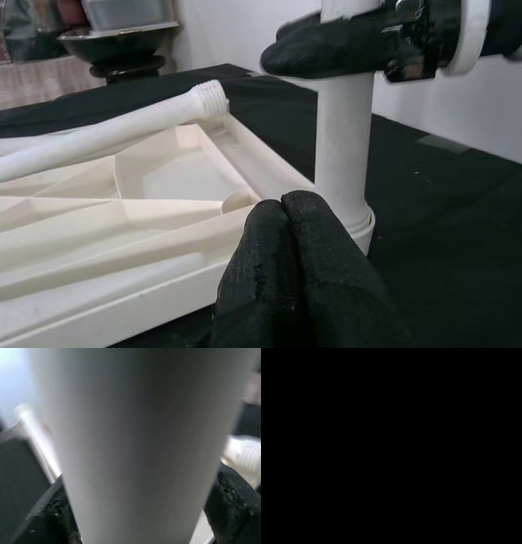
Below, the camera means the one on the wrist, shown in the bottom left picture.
Need depth of pixel (44,520) from the camera. Answer: 2.3 in
How far does the leg seen at (130,441) lie from the point of view of this shot? Answer: 2.1 in
What depth does the camera see pixel (212,405) at? Answer: 2.0 in
what depth is pixel (224,491) at Answer: 2.6 in
